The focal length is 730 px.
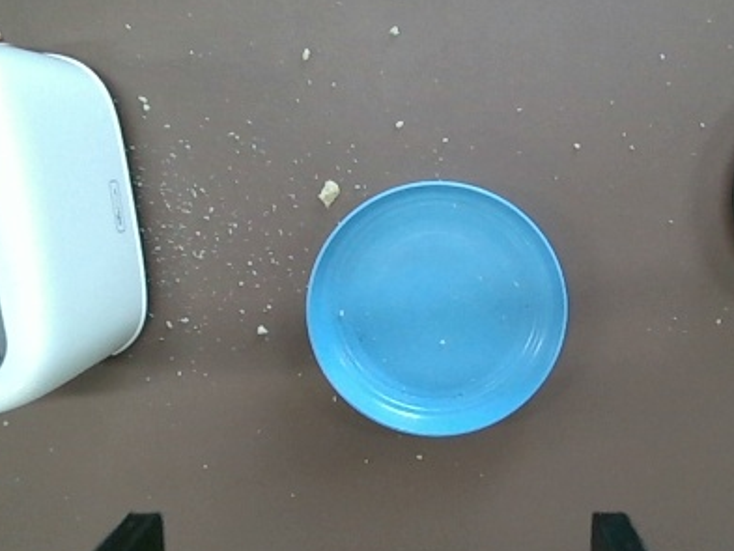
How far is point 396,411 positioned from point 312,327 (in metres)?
0.095

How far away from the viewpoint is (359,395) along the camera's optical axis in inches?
22.52

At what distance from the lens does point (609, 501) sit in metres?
0.590

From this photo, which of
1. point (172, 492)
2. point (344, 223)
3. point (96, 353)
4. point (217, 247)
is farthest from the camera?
point (172, 492)

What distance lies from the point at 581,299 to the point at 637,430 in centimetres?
12.0

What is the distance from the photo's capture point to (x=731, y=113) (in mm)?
530

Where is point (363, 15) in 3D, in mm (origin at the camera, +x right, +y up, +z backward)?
(-2, 195, -539)

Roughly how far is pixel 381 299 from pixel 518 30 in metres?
0.230

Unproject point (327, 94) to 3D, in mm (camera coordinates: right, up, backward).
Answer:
(-29, 138, -552)

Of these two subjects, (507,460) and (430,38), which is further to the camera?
(507,460)

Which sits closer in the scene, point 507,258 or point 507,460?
point 507,258

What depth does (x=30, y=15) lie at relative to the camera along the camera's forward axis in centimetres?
55.8

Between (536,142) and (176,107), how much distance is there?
27.7cm

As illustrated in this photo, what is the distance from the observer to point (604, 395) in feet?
1.887

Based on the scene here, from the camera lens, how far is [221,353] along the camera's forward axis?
59.3 cm

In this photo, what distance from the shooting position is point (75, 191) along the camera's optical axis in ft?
1.553

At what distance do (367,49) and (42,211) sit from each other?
256 mm

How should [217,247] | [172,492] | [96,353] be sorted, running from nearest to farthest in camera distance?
[96,353] → [217,247] → [172,492]

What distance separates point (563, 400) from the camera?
579 millimetres

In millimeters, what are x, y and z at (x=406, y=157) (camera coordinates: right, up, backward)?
(31, 91, -555)

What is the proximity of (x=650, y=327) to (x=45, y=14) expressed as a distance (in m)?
0.525

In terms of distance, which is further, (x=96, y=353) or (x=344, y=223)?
(x=344, y=223)

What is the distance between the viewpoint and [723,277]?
21.71 inches
